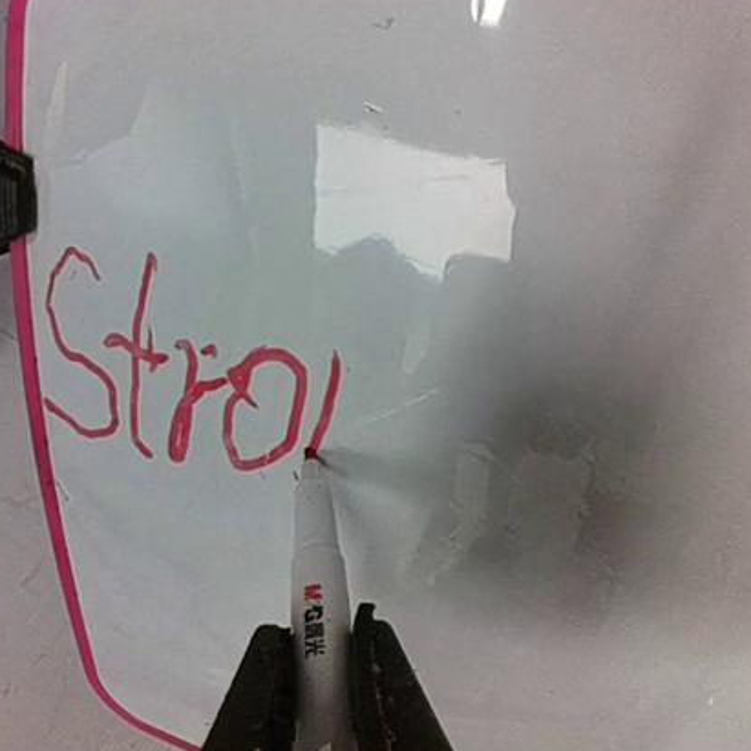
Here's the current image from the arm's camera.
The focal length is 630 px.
displacement to the whiteboard at <508, 203>, fingertip origin, gripper axes
Use cm. No need to be exact.
=> right: 3, up: 6 and forward: 5
Straight-line distance, gripper fingertips to the marker at <326, 748>? Use cm. No need to be exact.
=> 3
